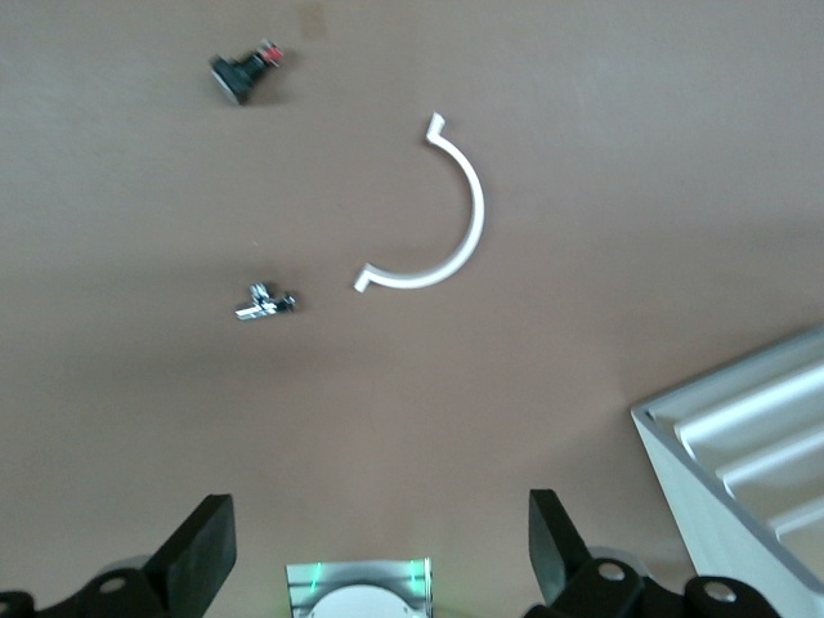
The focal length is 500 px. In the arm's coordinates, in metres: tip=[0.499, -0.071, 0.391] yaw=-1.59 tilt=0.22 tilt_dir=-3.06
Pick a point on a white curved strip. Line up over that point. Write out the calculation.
White curved strip: pixel (370, 276)
Where the gripper would land: (396, 262)
Offset right in the image ~ -0.029 m
Offset up in the image ~ -0.012 m
Image right, in the arm's axes = (cos(yaw), sin(yaw)) = (cos(-1.59), sin(-1.59)) = (-0.019, -1.000)
Image up, in the arm's axes = (-sin(yaw), cos(yaw)) = (1.000, -0.019)
Move = offset right * image right + offset up * image up = -0.029 * (-0.019, -1.000) + (-0.012) * (1.000, -0.019) = (-0.011, 0.029) m
New position = tip + move = (0.499, -0.071) + (-0.011, 0.029) = (0.488, -0.042) m
Length of the move = sqrt((-0.011)**2 + 0.029**2) = 0.031 m
Lined up before the move (within 0.02 m)? 0.031 >= 0.02, so no
